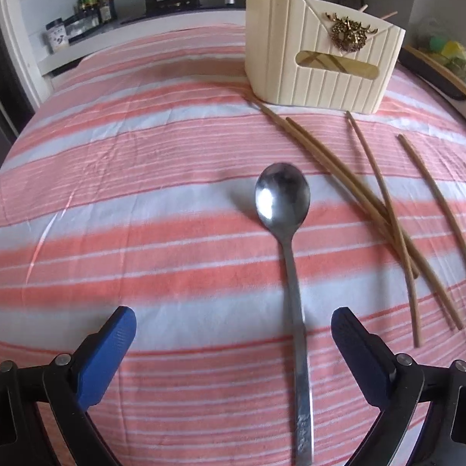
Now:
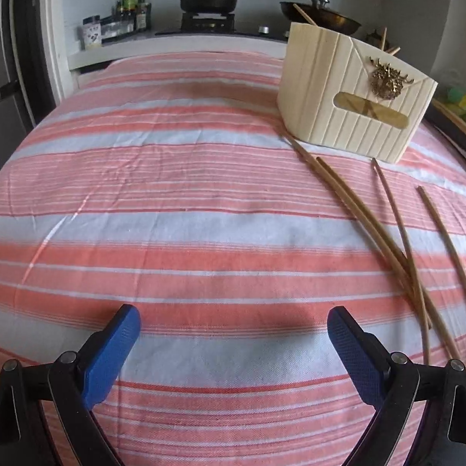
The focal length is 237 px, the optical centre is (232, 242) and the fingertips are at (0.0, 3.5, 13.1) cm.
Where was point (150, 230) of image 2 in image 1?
[131, 211]
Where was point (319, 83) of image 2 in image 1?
[278, 45]
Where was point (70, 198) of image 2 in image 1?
[58, 197]
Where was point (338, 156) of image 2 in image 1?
[309, 113]
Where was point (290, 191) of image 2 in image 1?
[259, 154]
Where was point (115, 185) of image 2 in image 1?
[95, 177]
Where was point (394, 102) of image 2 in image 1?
[360, 53]
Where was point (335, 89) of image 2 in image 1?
[295, 48]
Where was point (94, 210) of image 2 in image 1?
[80, 203]
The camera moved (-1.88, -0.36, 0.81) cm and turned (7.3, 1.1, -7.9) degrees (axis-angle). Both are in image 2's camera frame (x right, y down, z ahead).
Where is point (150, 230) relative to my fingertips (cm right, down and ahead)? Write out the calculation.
In image 1: (131, 211)
Lens distortion: too large to triangulate
Estimated depth ≈ 14.4 cm
Right of the camera ≈ -5.2 cm
Down from the camera ≈ -0.7 cm
From the fingertips = (right, down, depth) − fingertips = (-5.2, -0.7, 14.4) − (0.0, 3.5, 13.1) = (-5.2, -4.2, 1.3) cm
Between the fingers? no
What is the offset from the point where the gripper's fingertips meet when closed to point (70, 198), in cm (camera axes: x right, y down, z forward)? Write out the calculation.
In image 1: (58, 197)
Lens distortion: too large to triangulate
Estimated depth ≈ 15.3 cm
Right of the camera ≈ -12.8 cm
Down from the camera ≈ -3.4 cm
From the fingertips = (right, down, depth) − fingertips = (-12.8, -3.4, 15.3) − (0.0, 3.5, 13.1) = (-12.8, -6.9, 2.2) cm
Between the fingers? no
